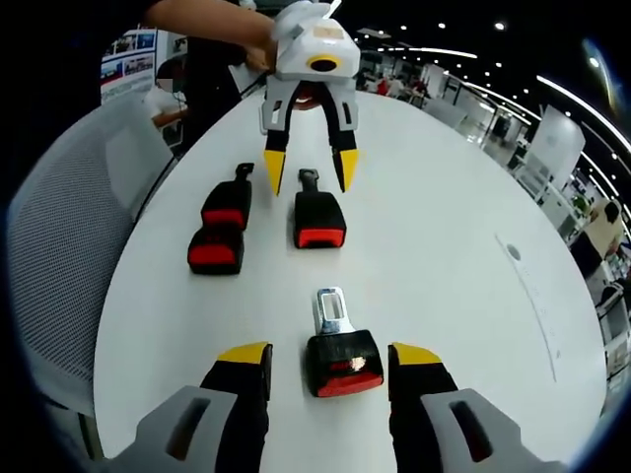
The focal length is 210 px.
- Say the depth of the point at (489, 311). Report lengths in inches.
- That's 7.4 inches.
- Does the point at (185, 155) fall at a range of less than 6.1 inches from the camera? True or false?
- False
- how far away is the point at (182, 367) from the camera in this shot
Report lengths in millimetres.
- The camera is 121 millimetres from the point at (182, 367).
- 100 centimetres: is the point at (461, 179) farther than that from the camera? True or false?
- False
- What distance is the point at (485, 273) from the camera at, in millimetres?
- It's about 230 millimetres away.
